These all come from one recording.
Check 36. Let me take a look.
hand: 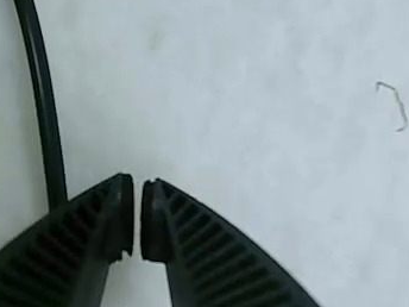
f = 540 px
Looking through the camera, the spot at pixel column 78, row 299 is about 9.7 cm away.
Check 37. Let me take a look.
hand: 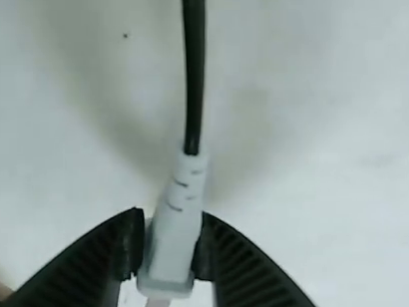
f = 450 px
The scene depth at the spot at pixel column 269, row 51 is 9.6 cm.
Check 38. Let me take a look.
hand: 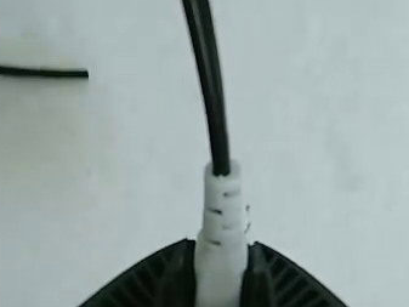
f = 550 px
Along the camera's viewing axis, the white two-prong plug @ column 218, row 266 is 12.1 cm out.
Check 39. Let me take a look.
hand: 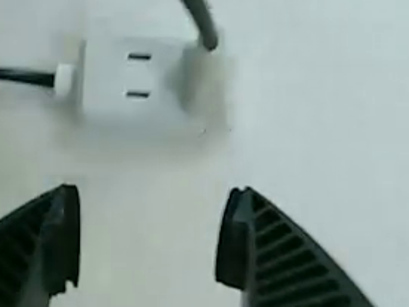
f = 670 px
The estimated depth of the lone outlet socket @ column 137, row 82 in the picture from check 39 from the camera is 20.2 cm.
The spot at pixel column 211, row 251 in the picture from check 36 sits 10.8 cm from the camera.
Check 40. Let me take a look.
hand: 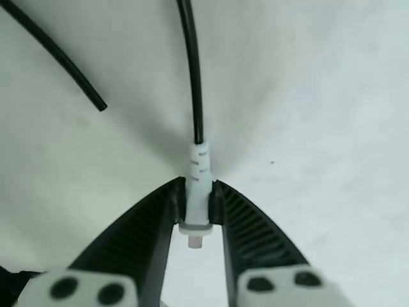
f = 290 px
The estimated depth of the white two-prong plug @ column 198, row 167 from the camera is 11.5 cm.
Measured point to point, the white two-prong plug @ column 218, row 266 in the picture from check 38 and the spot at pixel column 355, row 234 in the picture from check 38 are 12.5 cm apart.
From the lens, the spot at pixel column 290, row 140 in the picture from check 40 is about 11.0 cm away.
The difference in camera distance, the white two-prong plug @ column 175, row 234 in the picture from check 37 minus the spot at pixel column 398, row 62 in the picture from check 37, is 2.5 cm.
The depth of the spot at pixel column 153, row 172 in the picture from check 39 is 21.5 cm.
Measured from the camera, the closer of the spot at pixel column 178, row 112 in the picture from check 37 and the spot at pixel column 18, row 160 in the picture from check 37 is the spot at pixel column 178, row 112 in the picture from check 37.
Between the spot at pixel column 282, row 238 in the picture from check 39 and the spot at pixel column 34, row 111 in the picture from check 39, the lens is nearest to the spot at pixel column 282, row 238 in the picture from check 39.
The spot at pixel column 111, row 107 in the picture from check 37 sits 11.6 cm from the camera.
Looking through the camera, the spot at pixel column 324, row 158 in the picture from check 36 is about 15.0 cm away.
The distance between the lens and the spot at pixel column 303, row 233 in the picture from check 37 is 12.7 cm.
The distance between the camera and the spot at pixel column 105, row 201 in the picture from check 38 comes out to 21.1 cm.
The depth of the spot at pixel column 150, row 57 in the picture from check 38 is 21.8 cm.
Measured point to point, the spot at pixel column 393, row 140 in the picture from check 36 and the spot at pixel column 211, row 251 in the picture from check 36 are 7.0 cm apart.
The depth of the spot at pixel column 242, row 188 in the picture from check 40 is 13.0 cm.
